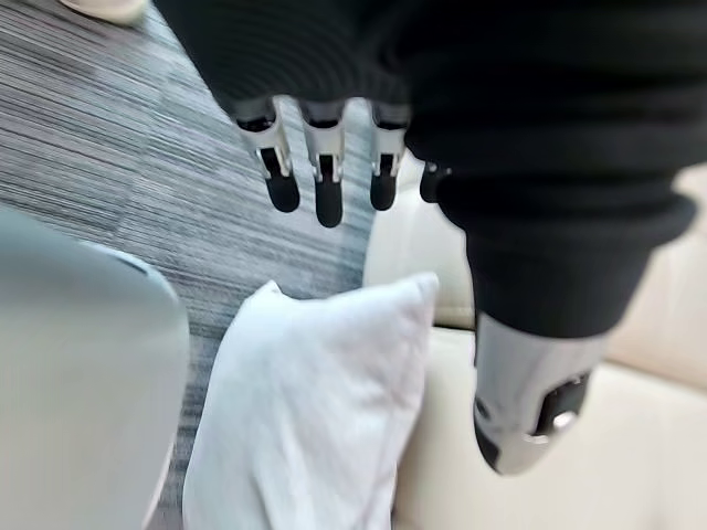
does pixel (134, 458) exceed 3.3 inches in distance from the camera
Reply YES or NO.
YES.
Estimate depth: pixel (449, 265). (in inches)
About 14.7 inches.
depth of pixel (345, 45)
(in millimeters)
About 60 millimeters.
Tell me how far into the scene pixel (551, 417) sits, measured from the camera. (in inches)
About 3.0 inches.
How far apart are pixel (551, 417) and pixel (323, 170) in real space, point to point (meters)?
About 0.131 meters.
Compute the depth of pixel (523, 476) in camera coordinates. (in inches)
About 11.0 inches.
